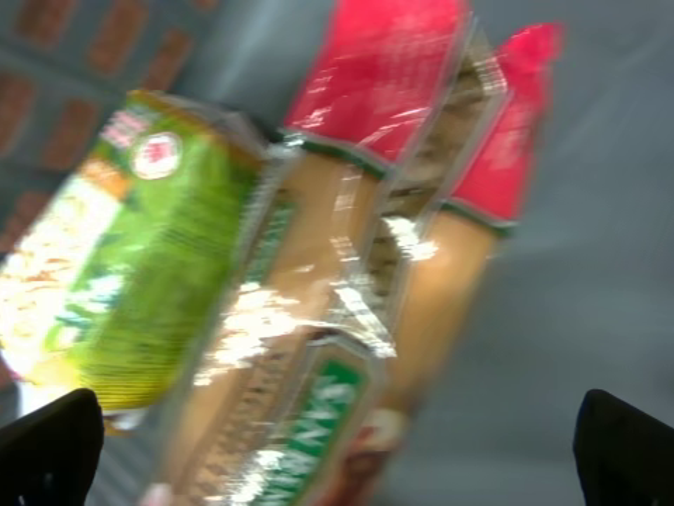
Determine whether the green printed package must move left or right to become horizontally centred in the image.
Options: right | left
right
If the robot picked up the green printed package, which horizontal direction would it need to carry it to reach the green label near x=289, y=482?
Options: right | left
right
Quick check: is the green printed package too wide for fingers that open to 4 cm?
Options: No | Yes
Yes
